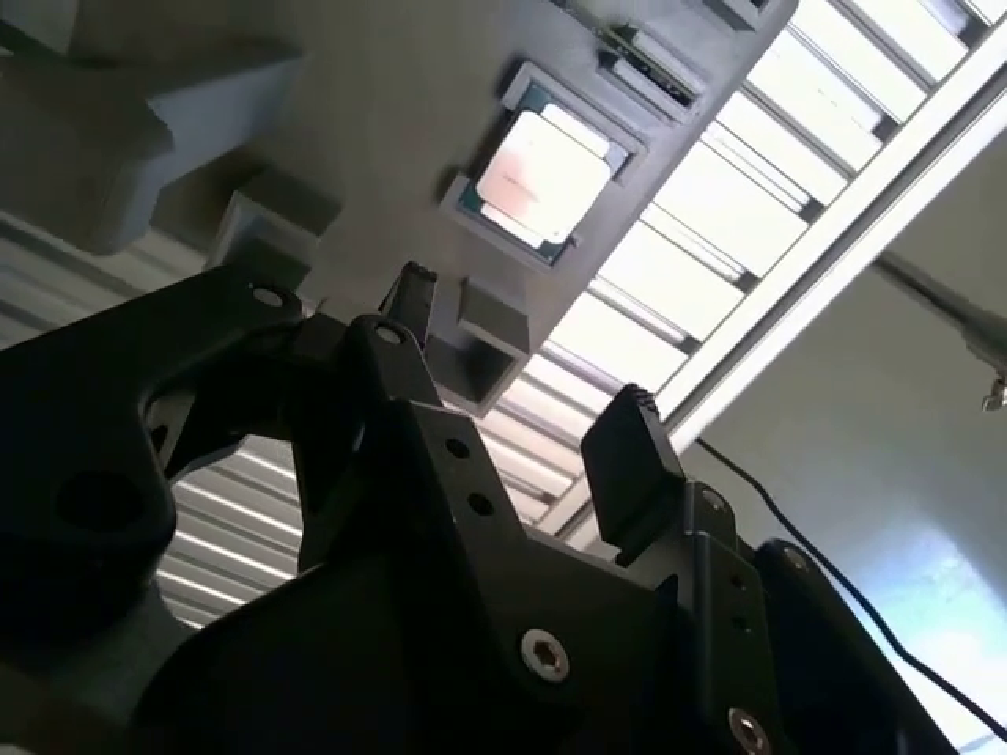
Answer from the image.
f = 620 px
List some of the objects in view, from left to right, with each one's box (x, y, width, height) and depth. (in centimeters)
gray plastic block: [208, 168, 132, 121], 25.9 cm
gray plastic block: [458, 278, 72, 81], 26.0 cm

